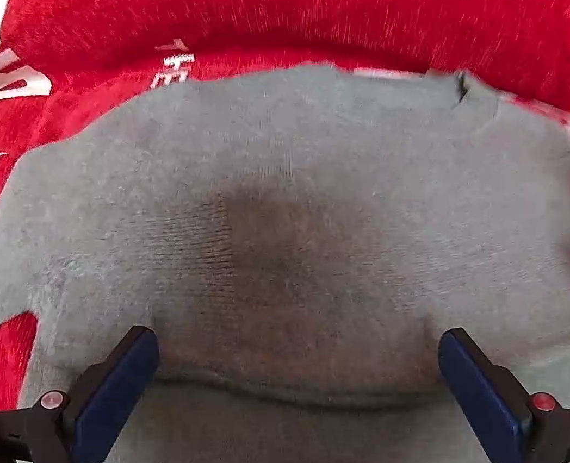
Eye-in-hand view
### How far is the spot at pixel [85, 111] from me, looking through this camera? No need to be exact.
10 inches.

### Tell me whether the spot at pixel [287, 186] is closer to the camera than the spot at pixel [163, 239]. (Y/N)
N.

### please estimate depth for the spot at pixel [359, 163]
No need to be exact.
7 inches.

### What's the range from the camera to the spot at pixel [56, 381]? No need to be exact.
4 inches.

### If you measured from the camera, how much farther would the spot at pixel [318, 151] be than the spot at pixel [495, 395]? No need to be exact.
5 inches.

